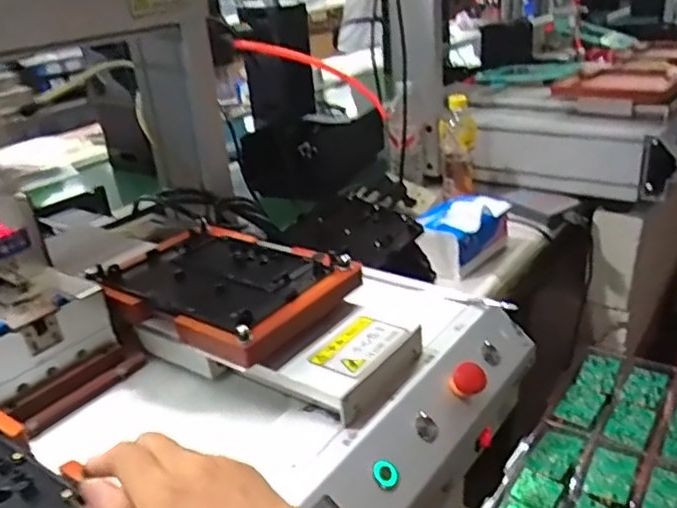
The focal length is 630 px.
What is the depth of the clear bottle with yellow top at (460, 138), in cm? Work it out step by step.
Opposite edges: (454, 93), (464, 194)
Physical span ≈ 18.8 cm
Span in pixels = √((464 − 454)² + (194 − 93)²) = 101 px
Distance from the camera = focal length × physical span ÷ span in pixels = 630 × 18.8 ÷ 101 = 117.3 cm
